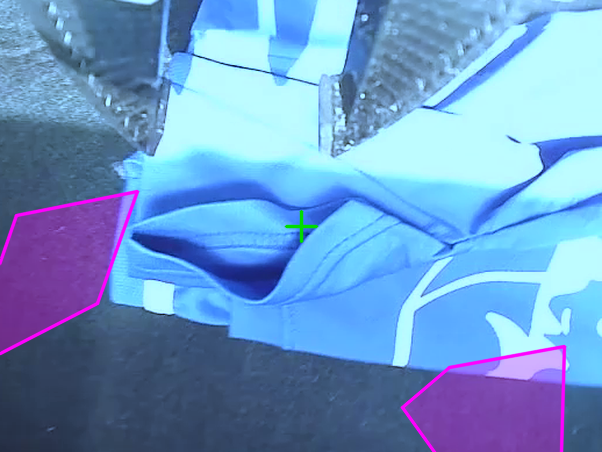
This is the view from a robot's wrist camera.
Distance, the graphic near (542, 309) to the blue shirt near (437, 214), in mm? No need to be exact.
Somewhere around 60 millimeters.

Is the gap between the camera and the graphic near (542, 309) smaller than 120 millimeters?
No

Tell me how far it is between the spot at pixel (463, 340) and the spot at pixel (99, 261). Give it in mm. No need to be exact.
approx 159 millimeters

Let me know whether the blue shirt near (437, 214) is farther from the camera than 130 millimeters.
Yes

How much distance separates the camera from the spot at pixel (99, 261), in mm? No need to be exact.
The depth is 232 millimeters.

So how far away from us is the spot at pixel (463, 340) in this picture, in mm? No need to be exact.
About 219 millimeters from the camera.

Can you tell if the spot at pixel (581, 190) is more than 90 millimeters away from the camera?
Yes

